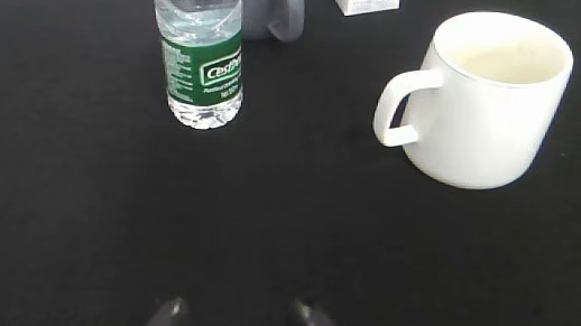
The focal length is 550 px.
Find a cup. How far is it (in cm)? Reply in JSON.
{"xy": [490, 82], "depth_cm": 31.8}
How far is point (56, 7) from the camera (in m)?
0.55
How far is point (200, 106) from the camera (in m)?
0.40
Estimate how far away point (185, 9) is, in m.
0.35
